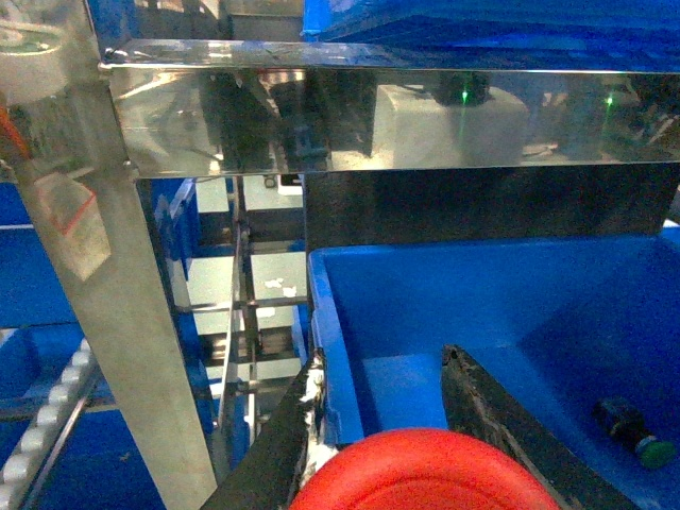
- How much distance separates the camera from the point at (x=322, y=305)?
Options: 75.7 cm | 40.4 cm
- 40.4 cm
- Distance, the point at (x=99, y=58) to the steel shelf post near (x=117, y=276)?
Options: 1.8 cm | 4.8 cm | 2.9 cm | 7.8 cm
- 7.8 cm
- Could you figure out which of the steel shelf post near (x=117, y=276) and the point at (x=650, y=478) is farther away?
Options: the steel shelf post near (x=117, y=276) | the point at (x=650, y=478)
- the point at (x=650, y=478)
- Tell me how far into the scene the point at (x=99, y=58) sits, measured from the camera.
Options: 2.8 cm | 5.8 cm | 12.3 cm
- 12.3 cm
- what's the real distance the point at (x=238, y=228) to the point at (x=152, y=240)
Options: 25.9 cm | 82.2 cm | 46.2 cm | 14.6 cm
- 82.2 cm
